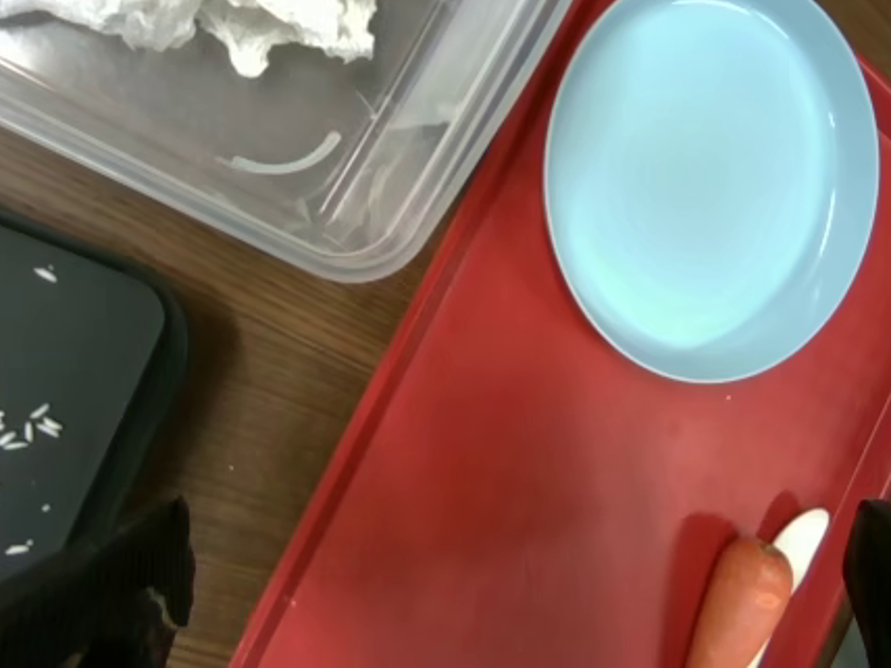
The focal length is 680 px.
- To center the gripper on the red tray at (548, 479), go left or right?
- right
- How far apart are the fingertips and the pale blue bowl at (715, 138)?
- 26.3 centimetres
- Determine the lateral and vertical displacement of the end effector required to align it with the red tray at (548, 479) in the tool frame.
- right: 1.2 centimetres / down: 13.8 centimetres
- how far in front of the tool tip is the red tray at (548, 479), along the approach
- 16.8 centimetres
